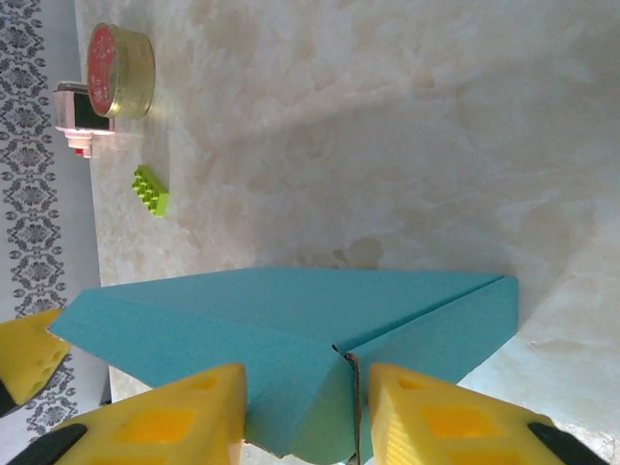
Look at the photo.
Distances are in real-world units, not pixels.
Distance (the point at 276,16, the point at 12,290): 22.7 in.
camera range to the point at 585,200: 6.5 in.
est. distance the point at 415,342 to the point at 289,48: 9.2 in.
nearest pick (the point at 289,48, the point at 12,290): The point at 289,48.
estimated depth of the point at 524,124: 7.0 in.
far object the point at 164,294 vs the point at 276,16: The point at 276,16.
